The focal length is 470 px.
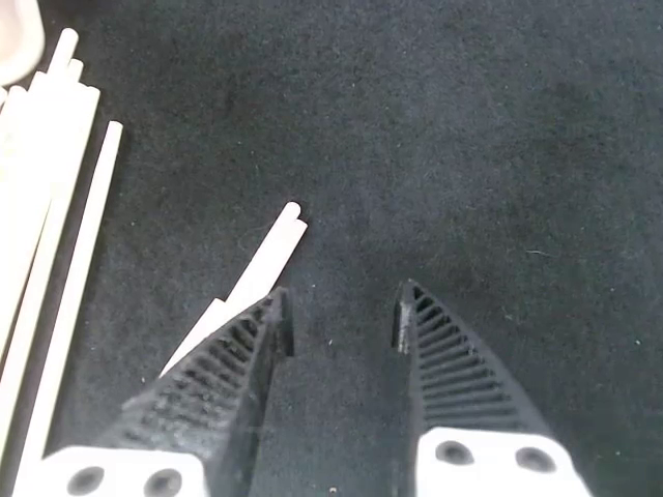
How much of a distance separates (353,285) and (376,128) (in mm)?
59

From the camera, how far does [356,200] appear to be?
0.170 metres

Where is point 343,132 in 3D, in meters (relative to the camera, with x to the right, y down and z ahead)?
(0.007, -0.041, 0.175)

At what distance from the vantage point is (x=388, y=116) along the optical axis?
0.176 meters

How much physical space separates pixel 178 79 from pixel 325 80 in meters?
0.056

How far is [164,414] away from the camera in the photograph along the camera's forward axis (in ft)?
0.281

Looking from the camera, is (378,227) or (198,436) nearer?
(198,436)

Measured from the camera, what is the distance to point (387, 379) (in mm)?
159

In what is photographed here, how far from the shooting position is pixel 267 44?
0.599 feet

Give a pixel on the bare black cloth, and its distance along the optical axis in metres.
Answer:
(497, 124), 0.174 metres

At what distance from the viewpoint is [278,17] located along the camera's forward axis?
0.606ft

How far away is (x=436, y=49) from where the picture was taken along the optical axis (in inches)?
7.11

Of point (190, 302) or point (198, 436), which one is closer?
point (198, 436)

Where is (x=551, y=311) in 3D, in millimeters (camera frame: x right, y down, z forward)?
(77, 24, 161)

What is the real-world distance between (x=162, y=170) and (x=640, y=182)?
0.567 feet

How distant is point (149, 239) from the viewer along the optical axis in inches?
6.68

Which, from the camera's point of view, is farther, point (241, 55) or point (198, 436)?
point (241, 55)

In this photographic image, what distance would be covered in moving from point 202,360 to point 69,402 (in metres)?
0.091
